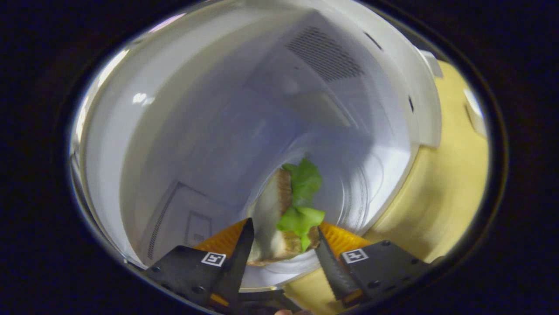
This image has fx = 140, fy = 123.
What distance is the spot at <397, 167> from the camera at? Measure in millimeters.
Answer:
About 114 millimeters
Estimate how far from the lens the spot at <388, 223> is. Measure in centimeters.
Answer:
About 11.9 centimeters
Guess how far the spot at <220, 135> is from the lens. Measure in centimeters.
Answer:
About 26.3 centimeters
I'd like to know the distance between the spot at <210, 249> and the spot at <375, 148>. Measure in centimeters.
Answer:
About 20.5 centimeters
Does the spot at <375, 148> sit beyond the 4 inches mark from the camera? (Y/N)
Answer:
Y
